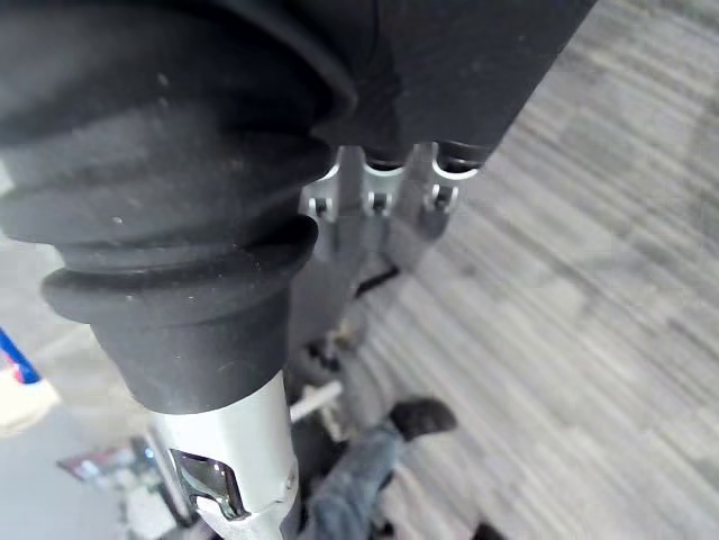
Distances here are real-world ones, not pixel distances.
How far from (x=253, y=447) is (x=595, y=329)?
0.71 metres

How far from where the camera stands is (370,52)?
5.3 cm

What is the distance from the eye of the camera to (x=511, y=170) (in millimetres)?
614

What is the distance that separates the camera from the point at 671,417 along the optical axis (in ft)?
1.87

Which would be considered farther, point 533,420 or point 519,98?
point 533,420

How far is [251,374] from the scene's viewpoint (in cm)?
6.4

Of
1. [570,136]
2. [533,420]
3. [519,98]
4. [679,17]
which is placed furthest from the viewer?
[533,420]

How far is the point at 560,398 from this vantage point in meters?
0.72

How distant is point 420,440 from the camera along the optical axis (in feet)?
3.83

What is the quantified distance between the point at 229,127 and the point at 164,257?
0.02m

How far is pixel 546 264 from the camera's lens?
2.079 feet

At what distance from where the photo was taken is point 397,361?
1104mm

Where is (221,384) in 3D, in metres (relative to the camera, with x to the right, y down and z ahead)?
(-0.023, 0.019, 0.062)

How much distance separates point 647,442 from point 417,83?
0.83 meters

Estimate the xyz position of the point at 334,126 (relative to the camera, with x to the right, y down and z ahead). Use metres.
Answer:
(-0.003, -0.034, 0.073)

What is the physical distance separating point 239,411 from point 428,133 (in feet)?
0.24

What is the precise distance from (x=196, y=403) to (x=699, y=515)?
3.048 feet

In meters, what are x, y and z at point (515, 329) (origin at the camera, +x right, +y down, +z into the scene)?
(0.356, 0.101, 0.735)

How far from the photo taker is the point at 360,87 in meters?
0.06

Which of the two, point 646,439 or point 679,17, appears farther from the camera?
point 646,439

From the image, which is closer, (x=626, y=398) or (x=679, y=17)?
(x=679, y=17)

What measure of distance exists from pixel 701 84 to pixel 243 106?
61.9 centimetres

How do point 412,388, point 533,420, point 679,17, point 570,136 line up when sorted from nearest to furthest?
1. point 679,17
2. point 570,136
3. point 533,420
4. point 412,388
